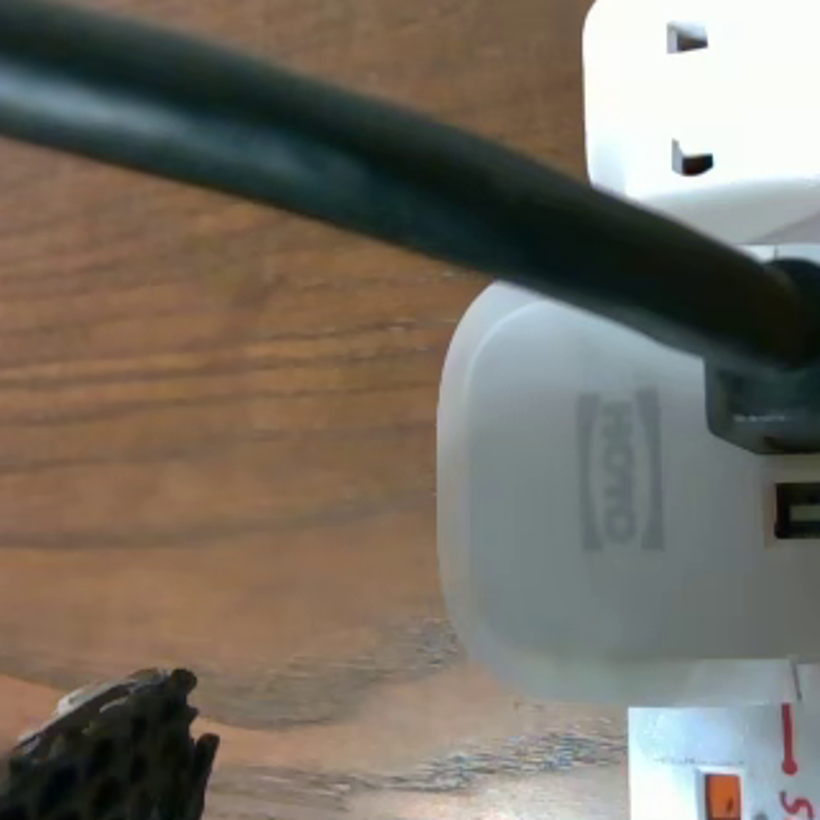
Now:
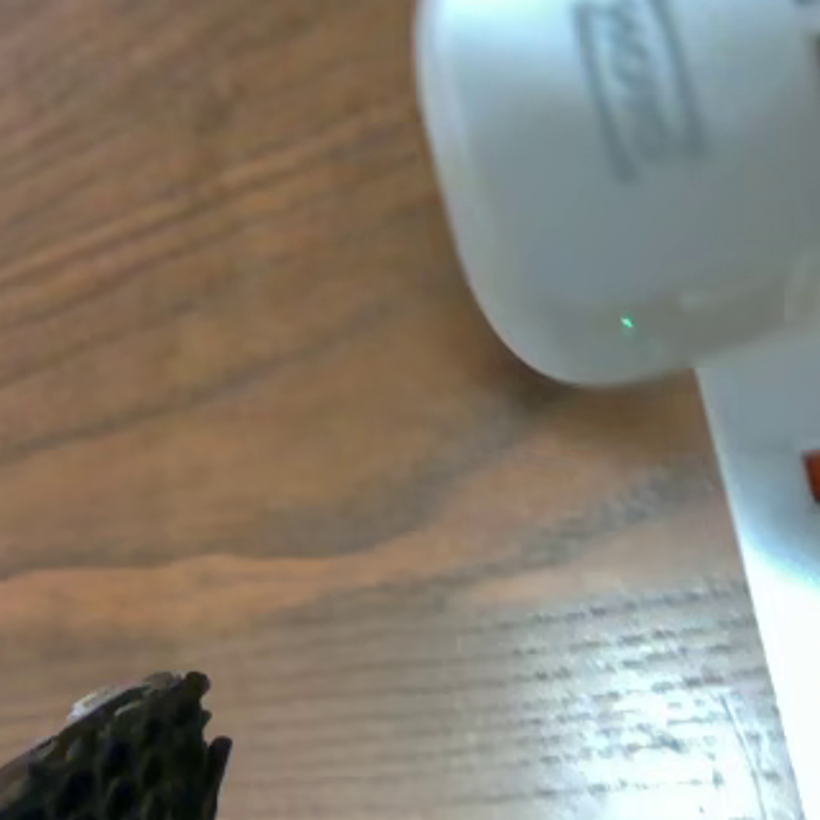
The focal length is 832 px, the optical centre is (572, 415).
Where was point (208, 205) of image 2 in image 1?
[224, 369]
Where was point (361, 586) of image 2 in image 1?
[267, 765]
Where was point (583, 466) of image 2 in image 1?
[508, 705]
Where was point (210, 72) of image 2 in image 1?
[261, 257]
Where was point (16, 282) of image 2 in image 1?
[23, 385]
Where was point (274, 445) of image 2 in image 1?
[221, 605]
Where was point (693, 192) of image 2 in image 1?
[645, 580]
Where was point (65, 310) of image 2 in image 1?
[60, 423]
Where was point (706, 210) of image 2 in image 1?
[652, 598]
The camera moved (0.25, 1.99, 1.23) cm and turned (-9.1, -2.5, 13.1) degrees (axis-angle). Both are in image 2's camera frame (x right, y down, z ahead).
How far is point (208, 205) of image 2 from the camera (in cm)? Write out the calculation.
Match in image 1: (224, 369)
Lens distortion: small
Without the rotation = (224, 369) rotated by (9.1, 2.5, -13.1) degrees = (245, 314)
Shift in y = 314 - 205 = 109 px
Pixels from centre = 314 - 415 = -101 px
Depth = (focal length · move down - pixels from centre · move ahead) / shift = (832 · 1.99 - (-101) · 1.23) / 109 = (1655.68 - (-124.23)) / 109 = 1779.91 / 109 = 16.3 cm
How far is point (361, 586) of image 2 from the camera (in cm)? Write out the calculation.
Match in image 1: (267, 765)
Lens distortion: small
Without the rotation = (267, 765) rotated by (9.1, 2.5, -13.1) degrees = (389, 666)
Shift in y = 666 - 586 = 80 px
Pixels from centre = 666 - 415 = 251 px
Depth = (focal length · move down - pixels from centre · move ahead) / shift = (832 · 1.99 - 251 · 1.23) / 80 = (1655.68 - 308.73) / 80 = 1346.95 / 80 = 16.8 cm
